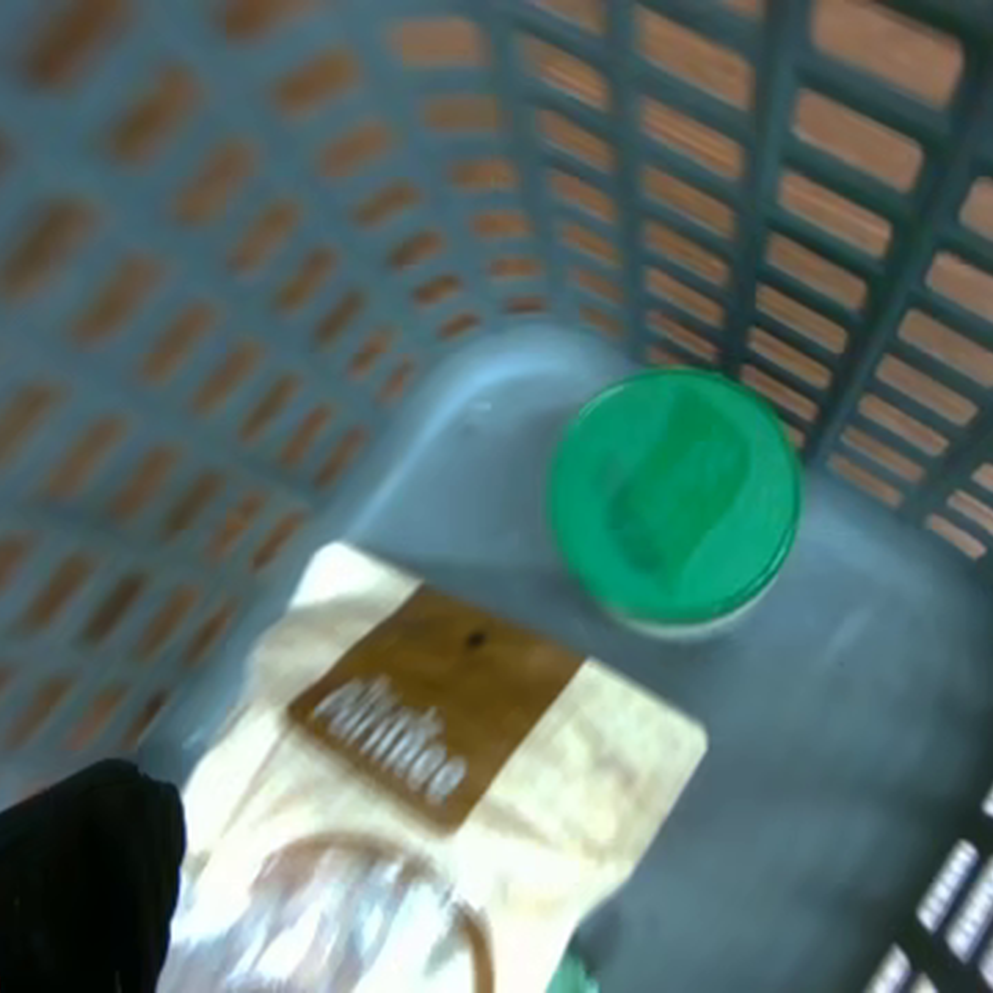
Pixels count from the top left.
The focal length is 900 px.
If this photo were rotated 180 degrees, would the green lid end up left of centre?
yes

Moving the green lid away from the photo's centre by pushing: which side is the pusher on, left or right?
left

